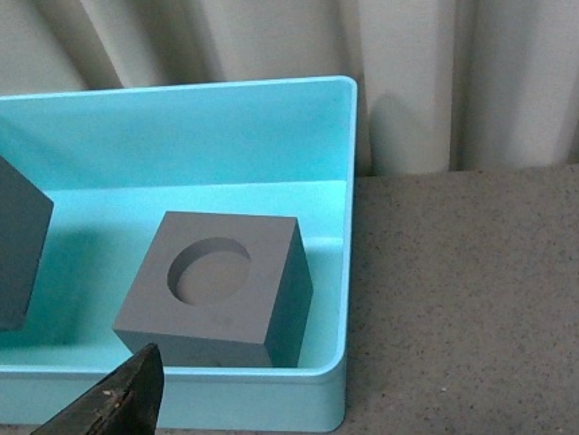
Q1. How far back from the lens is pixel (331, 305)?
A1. around 384mm

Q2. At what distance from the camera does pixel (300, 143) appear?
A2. around 448mm

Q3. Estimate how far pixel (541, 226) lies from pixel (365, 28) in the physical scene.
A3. around 202mm

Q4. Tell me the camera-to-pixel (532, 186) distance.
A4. around 434mm

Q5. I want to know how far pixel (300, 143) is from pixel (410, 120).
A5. around 91mm

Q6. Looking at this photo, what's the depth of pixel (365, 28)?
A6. around 393mm

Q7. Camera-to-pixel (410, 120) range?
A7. around 431mm

